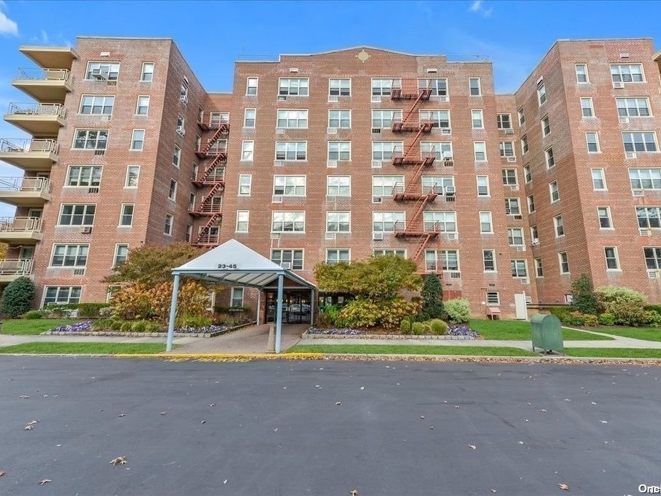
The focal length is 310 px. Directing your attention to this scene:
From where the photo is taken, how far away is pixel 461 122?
27762 mm

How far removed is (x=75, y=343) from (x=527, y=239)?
33696 millimetres

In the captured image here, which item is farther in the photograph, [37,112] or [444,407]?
[37,112]

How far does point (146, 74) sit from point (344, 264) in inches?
1014

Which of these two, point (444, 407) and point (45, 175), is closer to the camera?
point (444, 407)

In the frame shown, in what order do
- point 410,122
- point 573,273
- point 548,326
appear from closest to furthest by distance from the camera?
point 548,326 → point 573,273 → point 410,122

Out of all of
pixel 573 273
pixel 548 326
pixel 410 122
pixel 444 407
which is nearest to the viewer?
pixel 444 407

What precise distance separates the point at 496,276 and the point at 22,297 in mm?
35198

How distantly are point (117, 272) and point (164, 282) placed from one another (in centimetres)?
591

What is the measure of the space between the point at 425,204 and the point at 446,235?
3.19m

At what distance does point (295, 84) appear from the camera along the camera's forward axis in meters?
29.6

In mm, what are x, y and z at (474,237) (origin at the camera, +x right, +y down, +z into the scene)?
(12115, -882, 25397)

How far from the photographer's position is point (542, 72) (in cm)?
2861

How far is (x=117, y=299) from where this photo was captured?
60.5ft

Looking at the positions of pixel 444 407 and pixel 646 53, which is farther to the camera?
pixel 646 53

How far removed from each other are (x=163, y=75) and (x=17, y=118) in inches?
464

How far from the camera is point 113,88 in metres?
28.2

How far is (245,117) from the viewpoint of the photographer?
2898 cm

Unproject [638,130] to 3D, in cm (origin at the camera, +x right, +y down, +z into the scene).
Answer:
(2562, -976, 2453)

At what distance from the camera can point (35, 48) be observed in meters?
27.7

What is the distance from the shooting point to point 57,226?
25.6 m

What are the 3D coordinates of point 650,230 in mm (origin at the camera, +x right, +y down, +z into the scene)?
(24573, -1307, 22640)

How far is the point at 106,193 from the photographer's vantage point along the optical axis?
1032 inches
